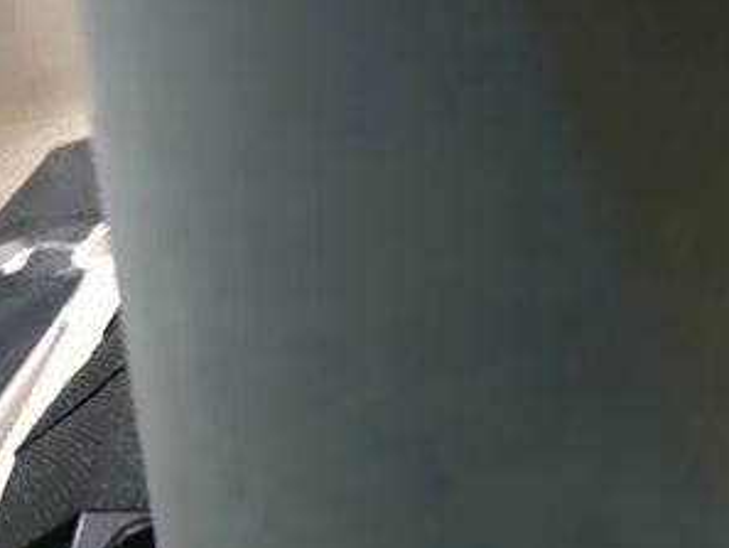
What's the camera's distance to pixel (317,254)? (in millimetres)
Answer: 51 millimeters.
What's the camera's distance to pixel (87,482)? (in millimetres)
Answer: 71 millimeters.
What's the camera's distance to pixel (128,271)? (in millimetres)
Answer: 61 millimeters.
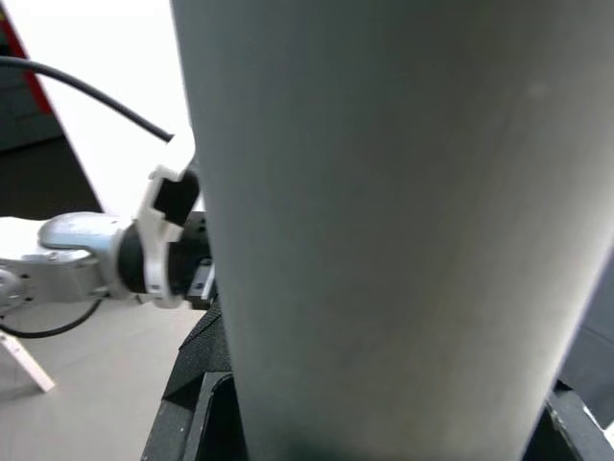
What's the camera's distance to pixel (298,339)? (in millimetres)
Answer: 54 millimeters.
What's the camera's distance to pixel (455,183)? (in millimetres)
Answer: 41 millimeters.
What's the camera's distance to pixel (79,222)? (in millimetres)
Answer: 260 millimeters.
